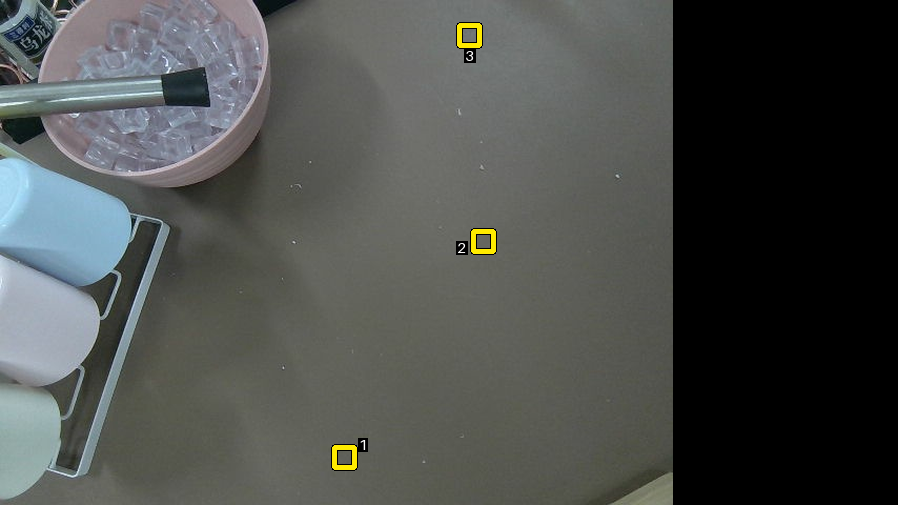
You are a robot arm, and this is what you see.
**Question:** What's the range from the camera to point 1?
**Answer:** 388 mm

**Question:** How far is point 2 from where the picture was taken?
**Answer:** 421 mm

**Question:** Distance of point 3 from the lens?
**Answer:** 478 mm

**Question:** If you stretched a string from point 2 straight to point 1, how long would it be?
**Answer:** 213 mm

